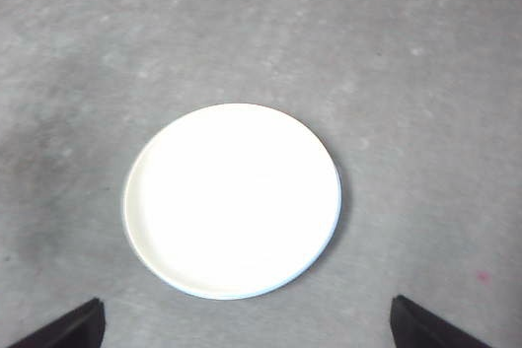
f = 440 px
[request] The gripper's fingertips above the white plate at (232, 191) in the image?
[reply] nope
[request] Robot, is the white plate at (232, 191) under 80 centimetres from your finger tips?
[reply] yep
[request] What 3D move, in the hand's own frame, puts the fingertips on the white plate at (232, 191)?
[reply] left by 1.6 centimetres, then down by 7.8 centimetres, then forward by 31.9 centimetres
